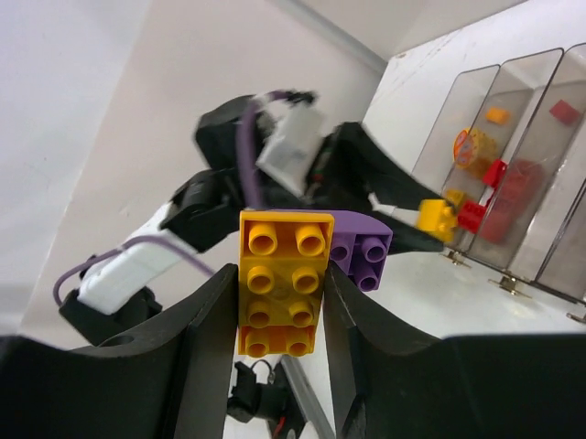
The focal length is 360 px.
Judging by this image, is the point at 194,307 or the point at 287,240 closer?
the point at 194,307

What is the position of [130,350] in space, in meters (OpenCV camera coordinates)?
(-0.028, 0.022, 0.061)

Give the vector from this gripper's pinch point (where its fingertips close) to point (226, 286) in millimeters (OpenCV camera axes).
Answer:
(-16, 1, -35)

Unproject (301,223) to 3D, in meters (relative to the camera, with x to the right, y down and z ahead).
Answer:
(0.002, 0.001, 0.126)

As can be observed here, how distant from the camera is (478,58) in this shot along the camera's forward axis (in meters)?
0.563

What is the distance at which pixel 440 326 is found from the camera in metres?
0.439

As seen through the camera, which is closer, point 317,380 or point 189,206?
point 189,206

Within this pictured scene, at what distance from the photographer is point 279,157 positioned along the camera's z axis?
274 millimetres

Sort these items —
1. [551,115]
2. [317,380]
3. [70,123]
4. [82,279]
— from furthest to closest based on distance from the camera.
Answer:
1. [70,123]
2. [317,380]
3. [82,279]
4. [551,115]

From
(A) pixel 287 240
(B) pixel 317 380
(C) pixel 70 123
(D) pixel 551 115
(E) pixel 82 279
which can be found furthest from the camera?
(C) pixel 70 123

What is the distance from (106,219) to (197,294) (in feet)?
2.745

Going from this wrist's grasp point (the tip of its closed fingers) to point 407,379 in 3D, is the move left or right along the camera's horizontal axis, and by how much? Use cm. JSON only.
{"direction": "right", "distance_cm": 1.9}

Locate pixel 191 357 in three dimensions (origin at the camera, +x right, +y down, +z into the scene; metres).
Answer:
(-0.021, 0.027, 0.073)

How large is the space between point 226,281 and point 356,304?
0.045m

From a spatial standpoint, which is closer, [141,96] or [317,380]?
[317,380]

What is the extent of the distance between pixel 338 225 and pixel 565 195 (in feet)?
1.073

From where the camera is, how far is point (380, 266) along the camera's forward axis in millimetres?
163

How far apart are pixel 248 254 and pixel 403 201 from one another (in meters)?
0.250

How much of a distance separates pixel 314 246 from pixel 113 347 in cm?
7.2

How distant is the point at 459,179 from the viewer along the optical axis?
45.5cm

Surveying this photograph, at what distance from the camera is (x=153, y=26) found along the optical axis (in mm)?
783

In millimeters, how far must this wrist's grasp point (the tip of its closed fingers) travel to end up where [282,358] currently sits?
685

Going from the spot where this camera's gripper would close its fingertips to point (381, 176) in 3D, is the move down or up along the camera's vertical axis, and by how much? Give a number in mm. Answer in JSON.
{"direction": "up", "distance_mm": 60}

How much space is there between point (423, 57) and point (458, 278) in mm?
494

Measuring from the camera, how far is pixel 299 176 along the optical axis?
0.962ft

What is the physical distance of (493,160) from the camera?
0.445 metres

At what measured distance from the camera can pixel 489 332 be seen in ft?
1.242
